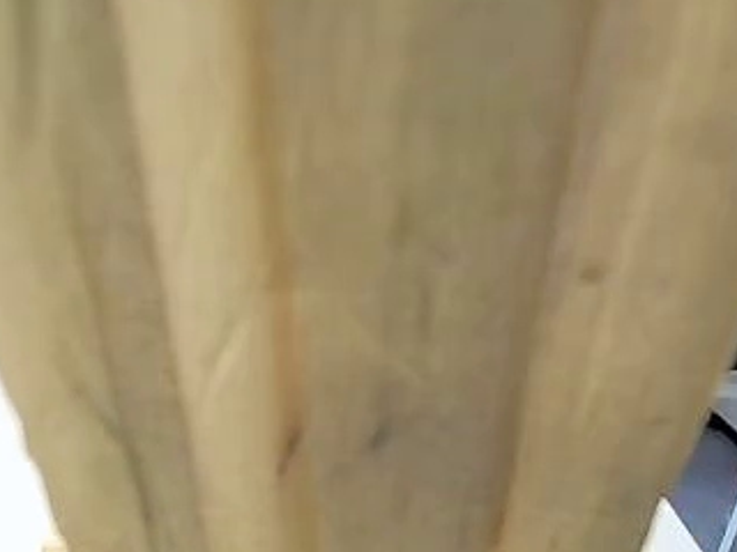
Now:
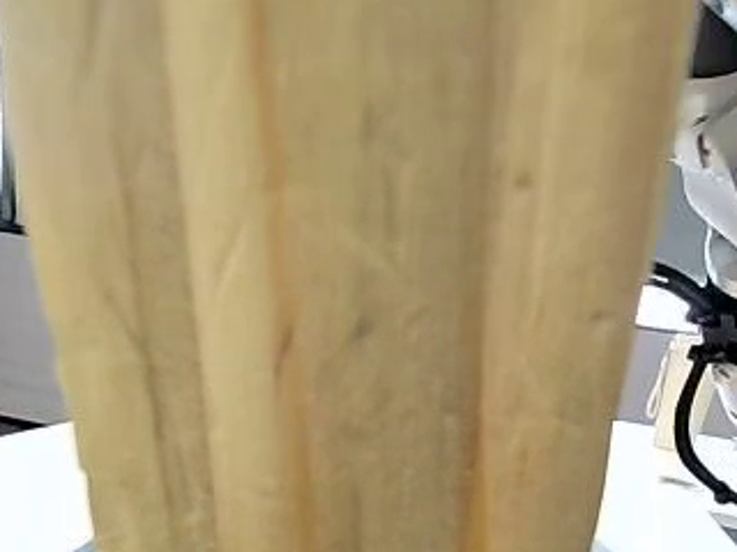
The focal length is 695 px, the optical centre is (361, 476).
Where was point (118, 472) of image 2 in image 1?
moved
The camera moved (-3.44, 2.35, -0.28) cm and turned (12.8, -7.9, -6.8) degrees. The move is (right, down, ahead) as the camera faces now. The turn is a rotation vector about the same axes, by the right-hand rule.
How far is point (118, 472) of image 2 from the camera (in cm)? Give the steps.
In image 1: it moved, so can't triangulate
Estimated depth ≈ 5.6 cm
